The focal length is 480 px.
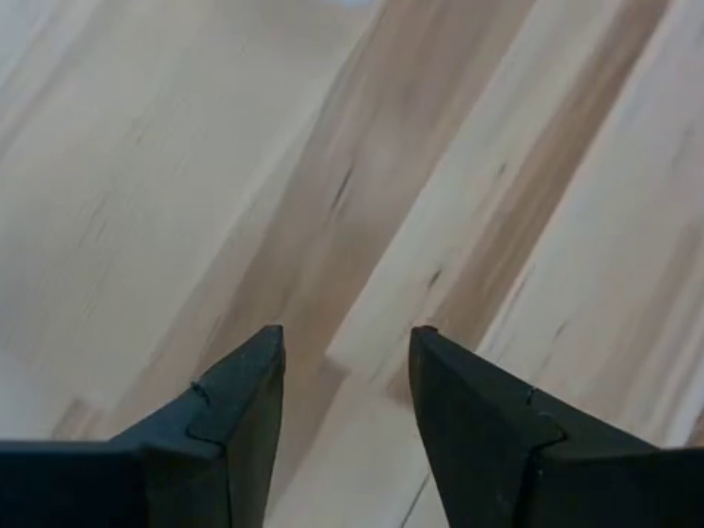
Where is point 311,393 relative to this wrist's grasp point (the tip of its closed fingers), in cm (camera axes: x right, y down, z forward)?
(-1.4, 2.2, 4.2)

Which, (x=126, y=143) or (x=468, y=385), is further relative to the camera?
(x=126, y=143)

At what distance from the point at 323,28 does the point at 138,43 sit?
5.9 cm

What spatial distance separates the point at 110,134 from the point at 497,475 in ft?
0.45

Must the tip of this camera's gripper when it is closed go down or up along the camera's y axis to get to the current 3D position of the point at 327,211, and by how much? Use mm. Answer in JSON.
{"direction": "up", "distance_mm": 37}

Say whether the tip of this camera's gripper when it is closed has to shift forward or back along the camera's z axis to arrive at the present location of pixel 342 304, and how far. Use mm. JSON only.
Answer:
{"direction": "forward", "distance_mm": 45}

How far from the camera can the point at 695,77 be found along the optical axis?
192 mm

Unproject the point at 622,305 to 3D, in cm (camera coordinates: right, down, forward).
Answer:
(9.8, 1.5, 18.2)

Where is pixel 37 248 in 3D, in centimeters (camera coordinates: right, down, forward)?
(-9.3, -0.5, 13.2)

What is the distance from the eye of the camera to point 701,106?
0.19 meters

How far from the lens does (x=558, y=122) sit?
176 millimetres

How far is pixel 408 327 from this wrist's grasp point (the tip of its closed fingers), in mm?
54

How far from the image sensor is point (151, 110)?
14.1cm

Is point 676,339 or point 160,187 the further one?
point 676,339

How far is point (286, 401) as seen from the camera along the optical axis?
150 mm

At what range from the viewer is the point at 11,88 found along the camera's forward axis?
0.431 ft

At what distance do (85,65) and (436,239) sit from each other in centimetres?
12.3

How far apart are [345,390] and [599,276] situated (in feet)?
0.33

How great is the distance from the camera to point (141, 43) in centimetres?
14.1

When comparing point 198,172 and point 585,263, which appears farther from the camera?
point 585,263

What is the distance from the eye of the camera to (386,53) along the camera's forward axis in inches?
6.32

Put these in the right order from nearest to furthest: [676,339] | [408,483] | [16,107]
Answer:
1. [16,107]
2. [408,483]
3. [676,339]

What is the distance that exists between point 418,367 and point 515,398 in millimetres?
26

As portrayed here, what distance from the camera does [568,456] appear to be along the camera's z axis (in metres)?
0.06

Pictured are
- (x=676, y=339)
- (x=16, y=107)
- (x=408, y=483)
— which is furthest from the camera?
(x=676, y=339)

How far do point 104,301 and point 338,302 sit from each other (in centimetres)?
7.2

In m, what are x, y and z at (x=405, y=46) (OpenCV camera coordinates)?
(0.018, -0.073, 0.162)
